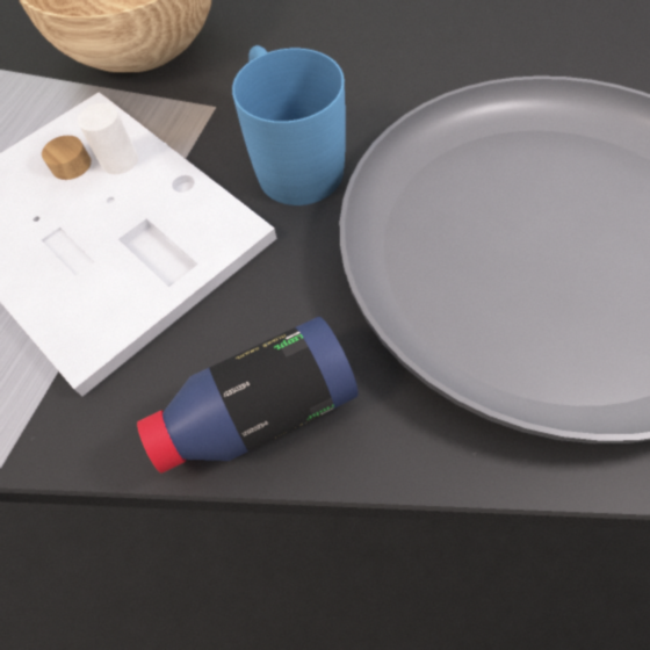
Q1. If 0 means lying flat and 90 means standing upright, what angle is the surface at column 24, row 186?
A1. 0°

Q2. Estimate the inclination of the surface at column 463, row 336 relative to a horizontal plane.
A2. 0°

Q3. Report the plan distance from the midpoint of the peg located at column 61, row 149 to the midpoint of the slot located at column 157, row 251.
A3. 5 inches

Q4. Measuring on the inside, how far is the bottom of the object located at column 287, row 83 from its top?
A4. 3 inches

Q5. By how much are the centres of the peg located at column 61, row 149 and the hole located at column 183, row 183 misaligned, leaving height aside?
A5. 4 inches

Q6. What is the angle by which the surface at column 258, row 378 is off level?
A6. 8°

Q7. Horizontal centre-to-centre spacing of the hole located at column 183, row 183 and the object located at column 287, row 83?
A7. 3 inches

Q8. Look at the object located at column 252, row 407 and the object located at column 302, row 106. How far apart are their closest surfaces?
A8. 4 inches

